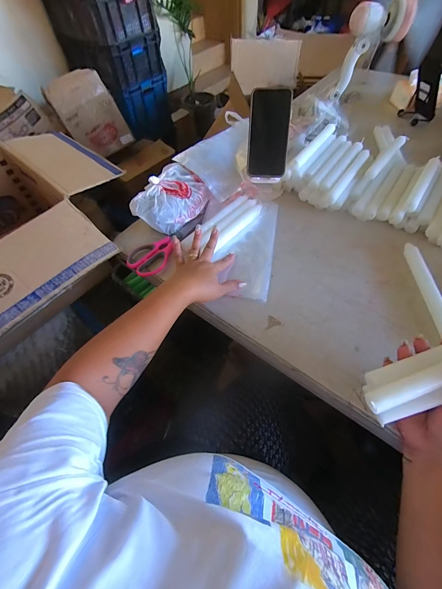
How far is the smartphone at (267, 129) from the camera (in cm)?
53.7
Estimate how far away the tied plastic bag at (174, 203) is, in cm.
54.7
